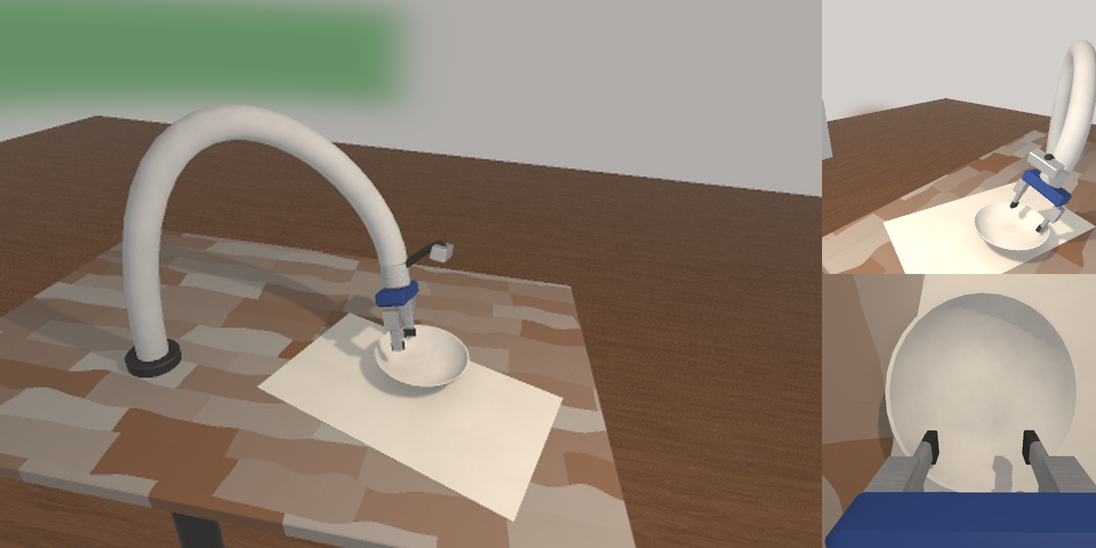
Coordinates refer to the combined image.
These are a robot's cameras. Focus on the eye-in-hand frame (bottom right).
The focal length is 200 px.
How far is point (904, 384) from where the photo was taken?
0.174 meters

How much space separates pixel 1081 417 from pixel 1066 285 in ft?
0.509

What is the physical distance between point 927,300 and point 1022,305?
89 millimetres

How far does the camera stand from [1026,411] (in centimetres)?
21.8

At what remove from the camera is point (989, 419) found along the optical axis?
213 millimetres

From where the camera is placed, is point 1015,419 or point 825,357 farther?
point 1015,419

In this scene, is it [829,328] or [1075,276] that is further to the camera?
[1075,276]

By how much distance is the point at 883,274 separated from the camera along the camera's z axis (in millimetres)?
189

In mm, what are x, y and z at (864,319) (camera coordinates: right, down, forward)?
(-83, -81, 189)

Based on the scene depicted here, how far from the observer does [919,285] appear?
0.196 meters

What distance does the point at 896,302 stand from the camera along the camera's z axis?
0.193 meters

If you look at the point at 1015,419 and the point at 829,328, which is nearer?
the point at 829,328

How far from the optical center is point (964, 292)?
0.163 m

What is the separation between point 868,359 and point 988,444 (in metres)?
0.141

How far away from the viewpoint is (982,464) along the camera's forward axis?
0.661ft

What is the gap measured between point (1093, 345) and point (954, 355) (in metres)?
0.174

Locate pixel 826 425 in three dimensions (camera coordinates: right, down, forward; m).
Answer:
(-0.115, 0.013, 0.190)
